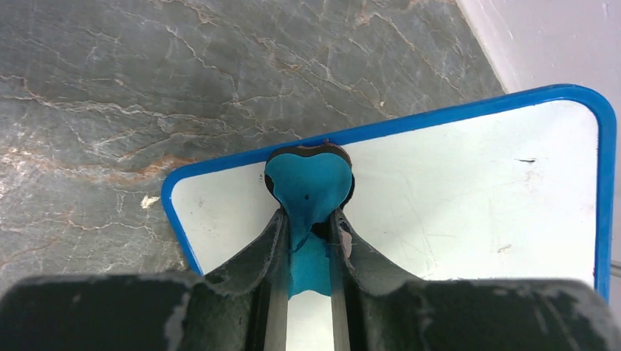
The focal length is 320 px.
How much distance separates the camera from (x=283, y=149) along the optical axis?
131mm

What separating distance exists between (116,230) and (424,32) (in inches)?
12.08

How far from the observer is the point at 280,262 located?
0.287 ft

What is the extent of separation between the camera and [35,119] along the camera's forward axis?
0.159m

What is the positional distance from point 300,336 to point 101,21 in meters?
0.206

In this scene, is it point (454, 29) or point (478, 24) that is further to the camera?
point (478, 24)

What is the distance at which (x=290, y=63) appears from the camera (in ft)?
0.765

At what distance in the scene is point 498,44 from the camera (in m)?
0.377

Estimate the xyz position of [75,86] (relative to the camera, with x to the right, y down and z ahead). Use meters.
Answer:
(-0.123, -0.046, 0.166)

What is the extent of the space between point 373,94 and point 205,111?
5.81 inches

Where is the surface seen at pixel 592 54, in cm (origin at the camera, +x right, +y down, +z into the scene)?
(30.4, -13.0, 33.8)

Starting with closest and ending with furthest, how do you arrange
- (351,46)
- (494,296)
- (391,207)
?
(494,296) → (391,207) → (351,46)

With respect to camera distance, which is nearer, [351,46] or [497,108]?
[497,108]

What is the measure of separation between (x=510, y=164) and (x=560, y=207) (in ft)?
0.096

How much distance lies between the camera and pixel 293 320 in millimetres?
184

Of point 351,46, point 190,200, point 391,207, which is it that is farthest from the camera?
point 351,46

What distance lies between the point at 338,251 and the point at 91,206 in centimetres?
15.3

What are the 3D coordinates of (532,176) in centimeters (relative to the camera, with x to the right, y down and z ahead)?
(9.3, 0.0, 13.1)

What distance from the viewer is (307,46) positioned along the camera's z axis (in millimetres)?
239

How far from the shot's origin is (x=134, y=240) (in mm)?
190

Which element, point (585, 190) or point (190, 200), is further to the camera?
point (190, 200)

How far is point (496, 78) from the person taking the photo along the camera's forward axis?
39.0 cm

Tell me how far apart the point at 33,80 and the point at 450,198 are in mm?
207
